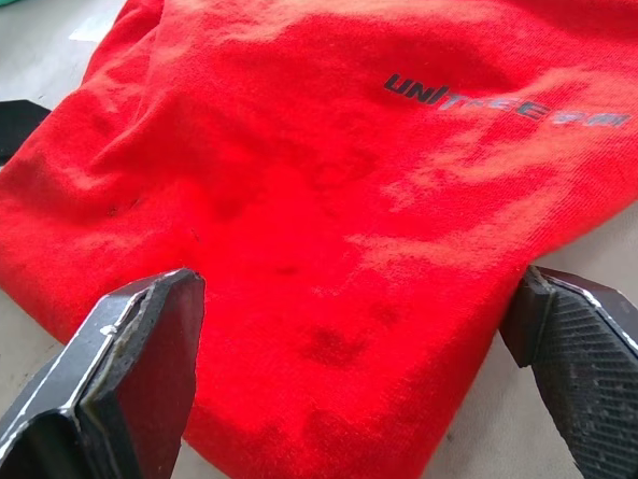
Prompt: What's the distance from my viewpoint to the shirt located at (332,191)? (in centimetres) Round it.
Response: Roughly 14 cm

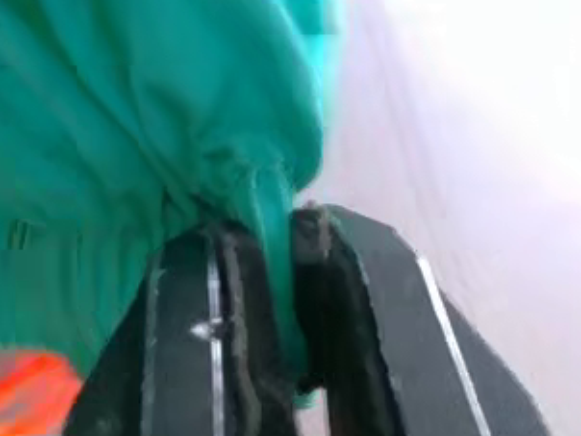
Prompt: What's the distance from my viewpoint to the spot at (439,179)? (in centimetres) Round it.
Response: Roughly 28 cm

